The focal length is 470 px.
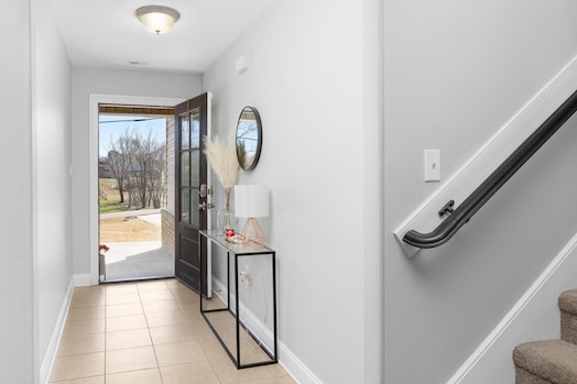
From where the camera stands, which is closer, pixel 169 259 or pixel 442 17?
pixel 442 17

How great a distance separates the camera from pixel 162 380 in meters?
2.74

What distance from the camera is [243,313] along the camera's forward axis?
387 centimetres

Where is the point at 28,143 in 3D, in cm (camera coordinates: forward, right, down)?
(174, -98, -18)

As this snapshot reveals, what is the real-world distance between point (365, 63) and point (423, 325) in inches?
38.5

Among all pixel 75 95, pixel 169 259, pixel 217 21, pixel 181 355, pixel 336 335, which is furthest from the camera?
pixel 169 259

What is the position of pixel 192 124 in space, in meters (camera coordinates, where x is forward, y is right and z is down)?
(5.00, -1.03, -0.71)

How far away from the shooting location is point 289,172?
300 centimetres

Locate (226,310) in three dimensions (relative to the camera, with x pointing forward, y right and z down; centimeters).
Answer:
(419, -56, 108)

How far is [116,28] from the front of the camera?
386 cm

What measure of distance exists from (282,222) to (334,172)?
83 centimetres

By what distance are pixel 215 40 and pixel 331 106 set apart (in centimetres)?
220

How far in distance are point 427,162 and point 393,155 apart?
146 millimetres

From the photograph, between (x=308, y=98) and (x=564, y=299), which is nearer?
(x=564, y=299)

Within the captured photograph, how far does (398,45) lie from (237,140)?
2490mm

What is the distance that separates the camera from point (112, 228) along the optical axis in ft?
27.6

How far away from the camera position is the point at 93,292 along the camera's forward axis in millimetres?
4912

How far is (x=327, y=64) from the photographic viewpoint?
2.46 metres

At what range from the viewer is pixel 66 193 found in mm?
4557

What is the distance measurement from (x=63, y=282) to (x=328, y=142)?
2.91 m

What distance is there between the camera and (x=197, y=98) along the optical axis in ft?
15.8

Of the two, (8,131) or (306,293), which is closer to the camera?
(8,131)

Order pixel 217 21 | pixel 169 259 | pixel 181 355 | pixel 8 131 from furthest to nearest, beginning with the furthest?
pixel 169 259
pixel 217 21
pixel 181 355
pixel 8 131
